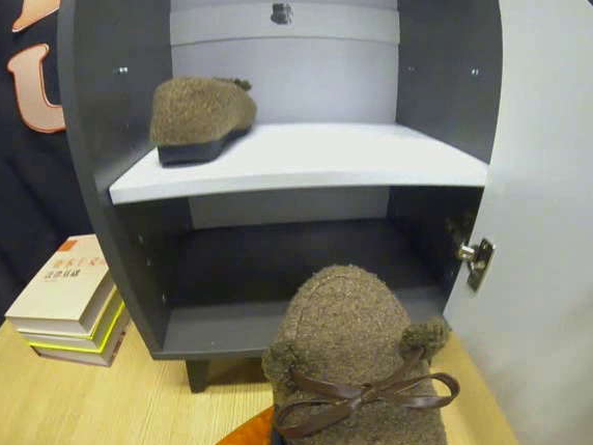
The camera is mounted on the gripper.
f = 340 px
[request] Give me the depth of the wooden tabletop at (71, 423).
Options: 0.300 metres | 0.155 metres | 0.579 metres | 1.119 metres
[reply] 0.300 metres
[request] Is the camera more than 0.08 metres away from the surface at (576, 311)?
Options: No | Yes
[reply] Yes
[request] Distance of the small shoe cabinet at (279, 164) from the lens?
Options: 0.377 metres | 0.548 metres | 0.795 metres | 0.260 metres
[reply] 0.260 metres
[request] Which is closest to the camera between the surface at (310, 90) and the surface at (192, 139)?
Options: the surface at (192, 139) | the surface at (310, 90)
[reply] the surface at (192, 139)
[request] If I'm looking through this camera, how far away is the surface at (206, 165)?
Options: 0.150 metres | 0.262 metres
[reply] 0.262 metres
[request] How far into the scene is the surface at (139, 197), counting from the camera?
Options: 0.233 metres | 0.146 metres
[reply] 0.233 metres
